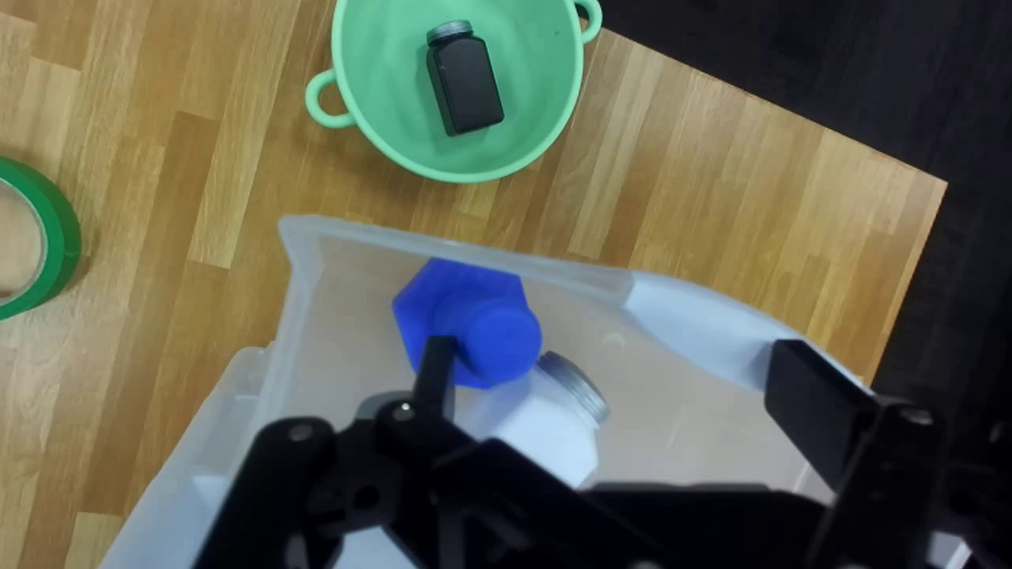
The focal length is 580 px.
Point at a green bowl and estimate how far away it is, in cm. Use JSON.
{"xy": [542, 78], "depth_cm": 41.0}
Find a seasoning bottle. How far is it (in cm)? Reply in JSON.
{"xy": [546, 431], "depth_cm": 18.0}
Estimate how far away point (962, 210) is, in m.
1.578
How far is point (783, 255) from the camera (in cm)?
51.2
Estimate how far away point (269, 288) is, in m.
0.405
